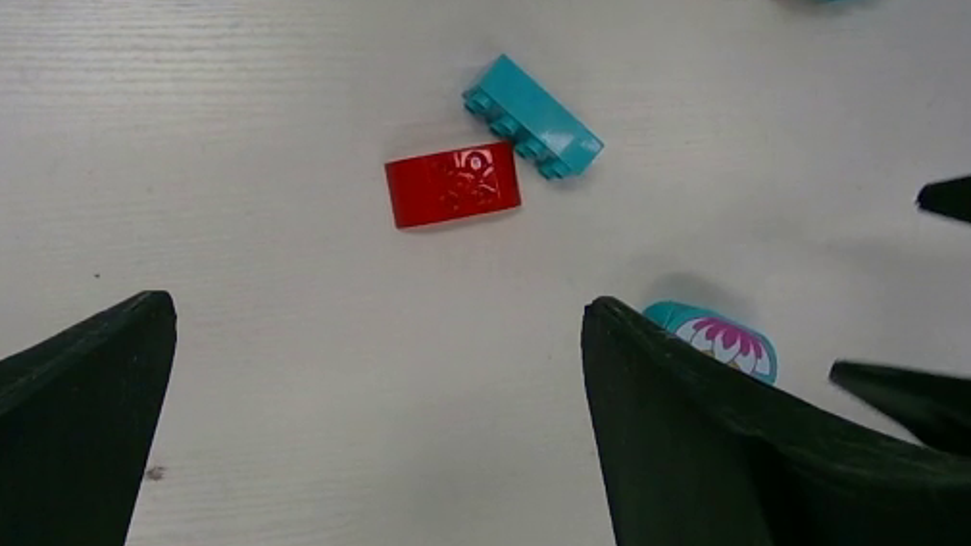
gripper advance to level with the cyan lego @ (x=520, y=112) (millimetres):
171
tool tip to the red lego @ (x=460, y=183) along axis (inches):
6.0
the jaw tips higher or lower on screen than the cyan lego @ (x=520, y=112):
lower
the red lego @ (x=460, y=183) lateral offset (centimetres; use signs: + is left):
-3.2
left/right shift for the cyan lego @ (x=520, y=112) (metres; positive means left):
-0.058
